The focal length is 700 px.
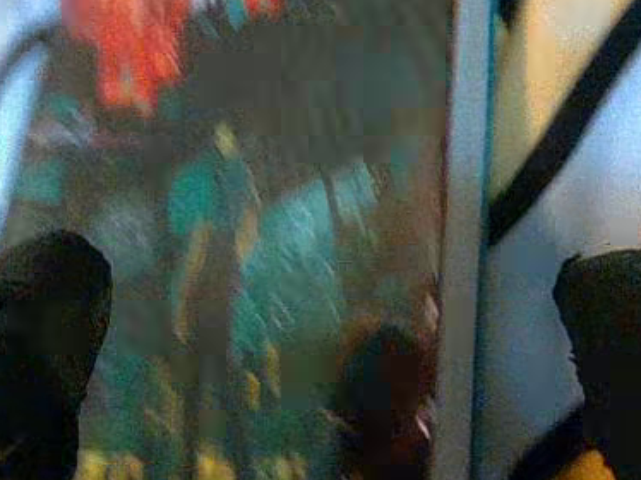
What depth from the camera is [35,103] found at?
195mm

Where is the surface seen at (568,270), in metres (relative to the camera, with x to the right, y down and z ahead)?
(0.033, 0.004, 0.098)

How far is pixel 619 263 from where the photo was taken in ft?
0.301

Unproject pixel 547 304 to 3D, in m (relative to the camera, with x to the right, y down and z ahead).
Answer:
(0.036, 0.010, 0.116)

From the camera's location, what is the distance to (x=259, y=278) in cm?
13.0

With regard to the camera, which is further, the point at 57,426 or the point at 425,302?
the point at 425,302

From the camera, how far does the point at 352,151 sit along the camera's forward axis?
0.399 ft

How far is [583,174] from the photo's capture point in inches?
4.52

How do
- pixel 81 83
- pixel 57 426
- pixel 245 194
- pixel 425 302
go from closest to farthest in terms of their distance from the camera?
1. pixel 57 426
2. pixel 425 302
3. pixel 245 194
4. pixel 81 83

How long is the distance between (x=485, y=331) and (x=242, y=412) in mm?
44

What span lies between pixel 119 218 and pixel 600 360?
109 millimetres

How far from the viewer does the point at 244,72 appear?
0.474ft

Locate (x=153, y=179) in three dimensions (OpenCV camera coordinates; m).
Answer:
(-0.038, -0.014, 0.156)

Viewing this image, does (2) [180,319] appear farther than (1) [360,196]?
Yes

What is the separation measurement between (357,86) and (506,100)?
1.01 inches

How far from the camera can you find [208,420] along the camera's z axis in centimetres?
13.0

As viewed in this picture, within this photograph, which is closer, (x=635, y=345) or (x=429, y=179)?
(x=635, y=345)

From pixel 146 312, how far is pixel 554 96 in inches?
3.54

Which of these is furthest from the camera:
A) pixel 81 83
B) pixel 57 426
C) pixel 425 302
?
pixel 81 83

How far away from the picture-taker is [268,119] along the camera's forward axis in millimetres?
137

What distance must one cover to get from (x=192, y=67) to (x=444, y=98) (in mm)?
66

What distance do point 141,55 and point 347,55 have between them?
2.56 inches

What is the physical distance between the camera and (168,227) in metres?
0.149
